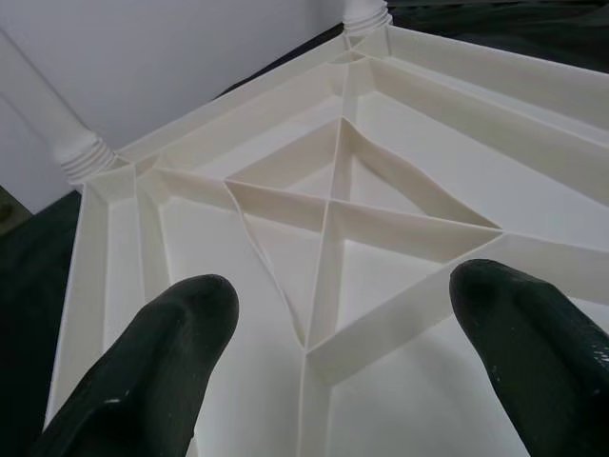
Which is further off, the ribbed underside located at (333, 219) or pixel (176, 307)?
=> the ribbed underside located at (333, 219)
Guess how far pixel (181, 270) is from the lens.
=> 234 mm
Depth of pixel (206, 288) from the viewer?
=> 89 mm
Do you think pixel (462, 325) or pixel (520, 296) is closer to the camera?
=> pixel (520, 296)
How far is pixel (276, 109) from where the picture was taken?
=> 344 mm
